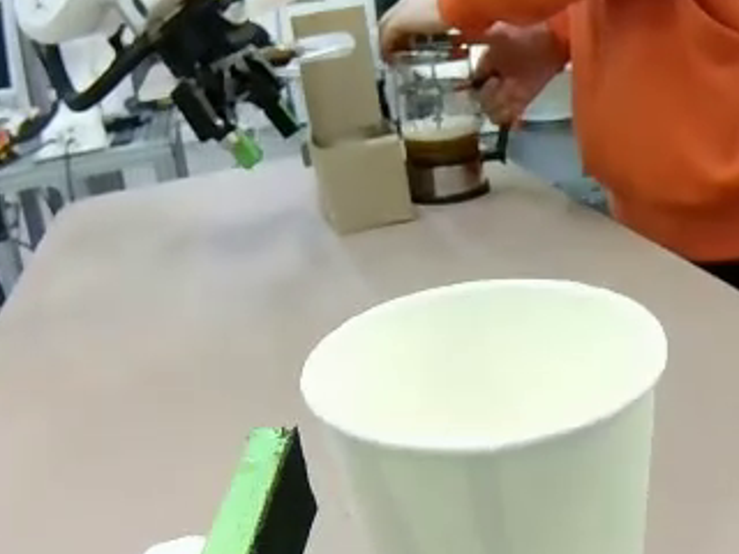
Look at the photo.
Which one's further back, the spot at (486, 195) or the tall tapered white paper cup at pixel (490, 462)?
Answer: The spot at (486, 195) lies farther out.
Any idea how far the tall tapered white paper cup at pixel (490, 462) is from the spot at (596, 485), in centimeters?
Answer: Around 2.7 cm.
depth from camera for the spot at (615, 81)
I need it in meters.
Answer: 0.740 m.
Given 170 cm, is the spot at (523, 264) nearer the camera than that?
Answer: yes
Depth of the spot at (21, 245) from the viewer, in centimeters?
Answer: Estimated at 256.4 cm.
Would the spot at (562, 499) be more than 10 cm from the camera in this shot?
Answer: yes
